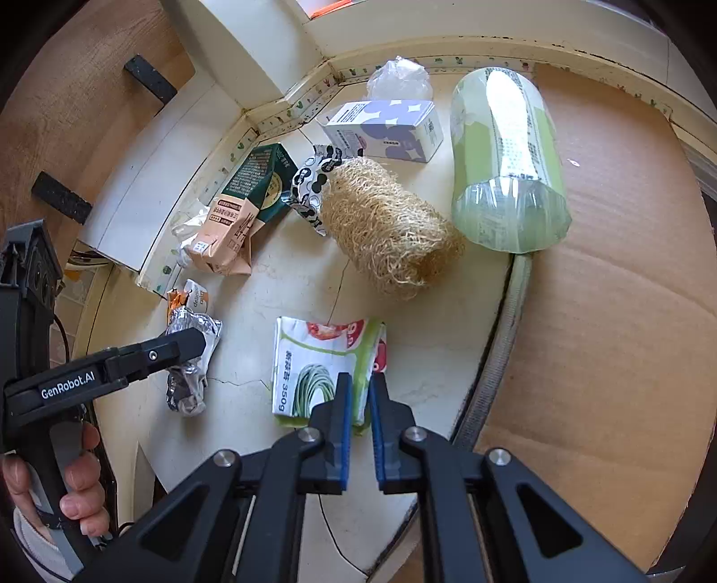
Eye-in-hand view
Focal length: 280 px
Is the surface at (555, 452) set back farther from the camera than the surface at (278, 251)?
Answer:
No.
is the surface at (392, 81) behind the surface at (198, 183) depth-wise
Answer:
No.
What's the distance from my viewpoint to the surface at (430, 168), in cm?
Answer:
17.4 cm.
The surface at (549, 384) further away than the surface at (375, 159)?
Answer:
No.
